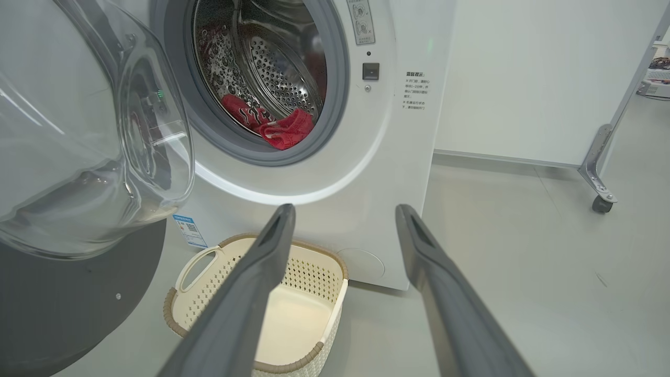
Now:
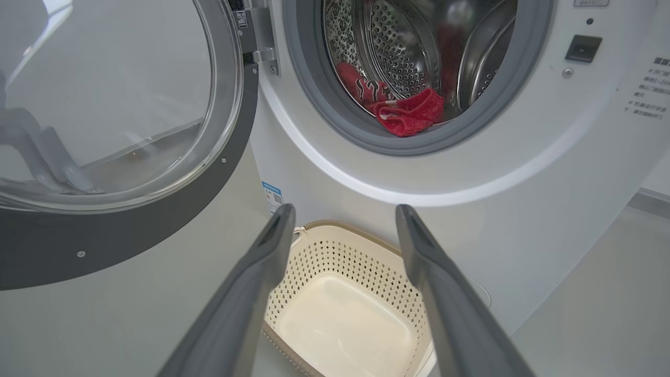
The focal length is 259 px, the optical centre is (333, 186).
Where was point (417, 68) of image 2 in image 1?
[301, 90]
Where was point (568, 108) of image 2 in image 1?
[376, 111]
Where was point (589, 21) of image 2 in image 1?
[368, 53]
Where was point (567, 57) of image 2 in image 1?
[364, 78]
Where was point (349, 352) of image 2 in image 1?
[281, 345]
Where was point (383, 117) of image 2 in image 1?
[268, 136]
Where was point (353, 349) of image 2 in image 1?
[284, 341]
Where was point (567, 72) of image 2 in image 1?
[367, 88]
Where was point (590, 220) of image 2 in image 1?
[414, 184]
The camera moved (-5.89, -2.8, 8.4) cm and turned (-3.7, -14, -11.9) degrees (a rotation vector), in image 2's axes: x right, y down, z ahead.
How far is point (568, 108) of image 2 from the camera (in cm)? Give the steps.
Match in image 1: (376, 111)
Lens distortion: too large to triangulate
Estimated depth: about 23.5 cm
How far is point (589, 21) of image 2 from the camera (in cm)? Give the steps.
Match in image 1: (368, 53)
Lens distortion: too large to triangulate
Estimated depth: about 19.8 cm
